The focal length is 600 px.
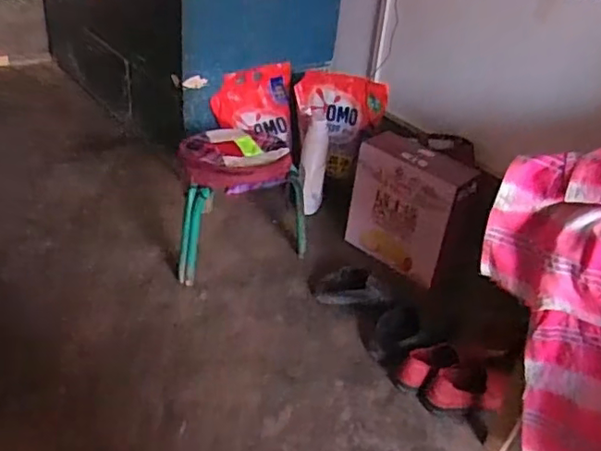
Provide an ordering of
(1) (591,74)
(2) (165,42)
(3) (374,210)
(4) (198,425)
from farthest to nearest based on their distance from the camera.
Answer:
(2) (165,42) → (3) (374,210) → (1) (591,74) → (4) (198,425)

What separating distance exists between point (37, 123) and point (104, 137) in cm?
25.8

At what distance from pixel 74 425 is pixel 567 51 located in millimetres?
1297

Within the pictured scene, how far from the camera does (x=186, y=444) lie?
3.623ft

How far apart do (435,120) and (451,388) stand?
2.471 feet

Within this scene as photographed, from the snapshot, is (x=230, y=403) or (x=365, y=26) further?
(x=365, y=26)

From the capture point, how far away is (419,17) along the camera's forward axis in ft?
5.09

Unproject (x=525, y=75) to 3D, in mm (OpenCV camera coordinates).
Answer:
(543, -362, 1454)

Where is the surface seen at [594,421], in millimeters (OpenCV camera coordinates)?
(458, 306, 940)

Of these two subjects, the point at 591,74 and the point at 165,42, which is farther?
the point at 165,42

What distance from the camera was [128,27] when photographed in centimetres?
199.4

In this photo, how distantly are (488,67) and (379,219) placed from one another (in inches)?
18.42

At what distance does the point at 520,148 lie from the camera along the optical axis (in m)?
1.52

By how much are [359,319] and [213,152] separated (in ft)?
1.71

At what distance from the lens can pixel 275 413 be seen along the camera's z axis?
3.907ft

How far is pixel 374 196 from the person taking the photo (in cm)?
155.1

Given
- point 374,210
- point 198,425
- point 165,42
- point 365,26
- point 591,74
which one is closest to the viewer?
point 198,425

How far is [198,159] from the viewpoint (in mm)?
1420

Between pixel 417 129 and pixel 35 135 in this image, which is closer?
pixel 417 129

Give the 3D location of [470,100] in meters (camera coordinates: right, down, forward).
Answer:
(0.441, -0.326, 1.568)

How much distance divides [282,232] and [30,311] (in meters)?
0.67

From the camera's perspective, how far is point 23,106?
218.6 centimetres

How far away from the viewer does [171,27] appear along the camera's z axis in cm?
197.8
